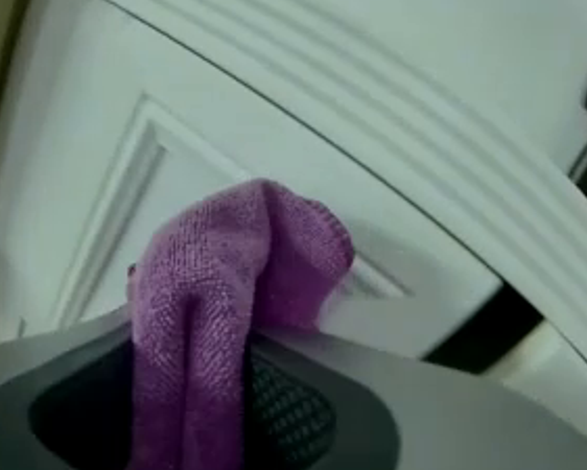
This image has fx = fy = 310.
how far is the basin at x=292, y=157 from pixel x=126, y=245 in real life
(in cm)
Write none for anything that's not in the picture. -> none
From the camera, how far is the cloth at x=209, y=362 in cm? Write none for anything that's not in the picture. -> 7.0
